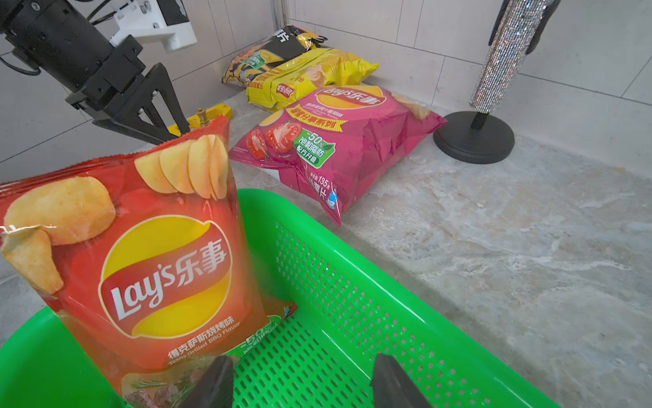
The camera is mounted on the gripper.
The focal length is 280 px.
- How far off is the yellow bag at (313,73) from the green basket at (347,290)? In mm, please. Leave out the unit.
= 364
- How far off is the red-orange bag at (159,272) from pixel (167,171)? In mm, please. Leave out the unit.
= 62
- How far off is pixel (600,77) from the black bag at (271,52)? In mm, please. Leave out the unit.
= 512
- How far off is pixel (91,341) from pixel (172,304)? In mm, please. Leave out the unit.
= 55
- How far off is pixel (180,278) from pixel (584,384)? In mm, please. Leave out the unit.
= 340
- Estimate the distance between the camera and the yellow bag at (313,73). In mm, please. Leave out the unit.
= 469
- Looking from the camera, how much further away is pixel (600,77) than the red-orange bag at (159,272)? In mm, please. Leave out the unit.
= 223
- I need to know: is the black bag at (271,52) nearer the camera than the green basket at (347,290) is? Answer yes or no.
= no
